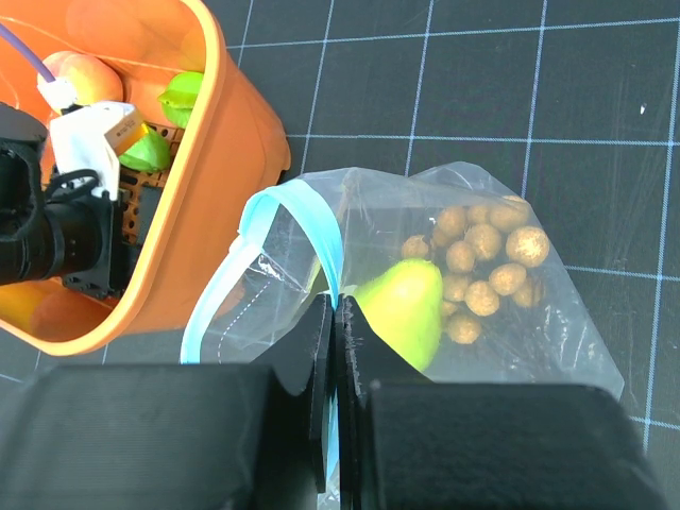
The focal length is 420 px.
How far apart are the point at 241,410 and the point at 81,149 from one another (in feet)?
1.120

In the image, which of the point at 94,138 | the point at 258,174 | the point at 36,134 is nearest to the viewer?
the point at 36,134

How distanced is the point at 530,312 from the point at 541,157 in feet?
0.440

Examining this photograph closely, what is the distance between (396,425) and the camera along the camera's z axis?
3.1 centimetres

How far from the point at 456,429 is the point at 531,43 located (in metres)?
0.431

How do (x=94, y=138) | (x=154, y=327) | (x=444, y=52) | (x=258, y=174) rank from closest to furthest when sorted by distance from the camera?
(x=94, y=138) → (x=154, y=327) → (x=258, y=174) → (x=444, y=52)

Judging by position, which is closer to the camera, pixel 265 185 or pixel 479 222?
pixel 479 222

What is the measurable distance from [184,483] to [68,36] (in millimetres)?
562

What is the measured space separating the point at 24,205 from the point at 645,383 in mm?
439

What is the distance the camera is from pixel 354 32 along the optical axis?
0.434m

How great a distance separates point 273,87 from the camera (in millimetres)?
456

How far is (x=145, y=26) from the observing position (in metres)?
0.360

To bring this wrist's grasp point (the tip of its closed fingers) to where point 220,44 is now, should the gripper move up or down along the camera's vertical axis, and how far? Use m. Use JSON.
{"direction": "up", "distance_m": 0.157}

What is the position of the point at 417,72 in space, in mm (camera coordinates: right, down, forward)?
(74, -177, 404)

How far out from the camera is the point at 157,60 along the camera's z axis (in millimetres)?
420

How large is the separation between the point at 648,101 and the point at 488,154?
129mm

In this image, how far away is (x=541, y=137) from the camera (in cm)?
35.9

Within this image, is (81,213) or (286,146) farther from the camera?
(286,146)

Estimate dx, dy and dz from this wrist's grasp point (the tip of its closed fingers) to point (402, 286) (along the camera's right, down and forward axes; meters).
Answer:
(0.041, 0.002, 0.116)

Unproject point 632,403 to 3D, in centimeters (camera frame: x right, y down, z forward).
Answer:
(21.9, 11.2, 30.9)

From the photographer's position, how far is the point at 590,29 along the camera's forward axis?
35.9 centimetres

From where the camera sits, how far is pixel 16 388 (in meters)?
0.511

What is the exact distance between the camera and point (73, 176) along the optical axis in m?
0.303

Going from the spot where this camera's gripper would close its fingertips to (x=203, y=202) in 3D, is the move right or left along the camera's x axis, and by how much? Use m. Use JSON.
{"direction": "left", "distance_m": 0.098}

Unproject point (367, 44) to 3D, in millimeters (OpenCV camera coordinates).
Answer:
(26, -217, 427)

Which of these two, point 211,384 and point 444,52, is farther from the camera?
point 444,52

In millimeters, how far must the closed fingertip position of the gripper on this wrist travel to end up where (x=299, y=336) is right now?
50
